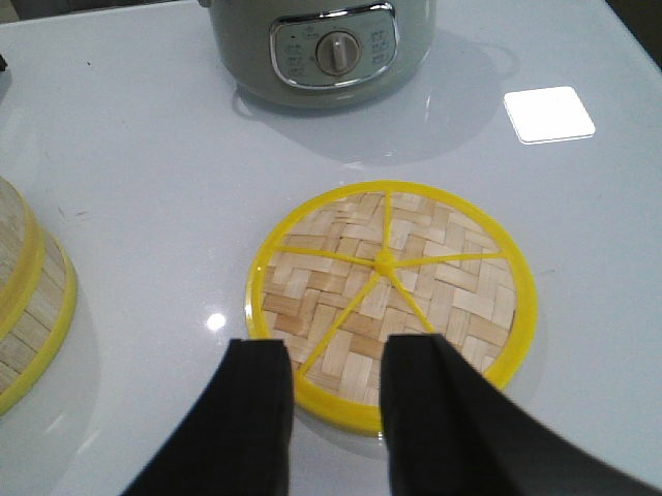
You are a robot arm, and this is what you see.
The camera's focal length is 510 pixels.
point 34,350 distance from the flat woven lid at 393,296: 269 millimetres
the grey electric pot at 326,47 distance from point 471,274: 243 millimetres
point 250,115 distance from point 579,316: 380 millimetres
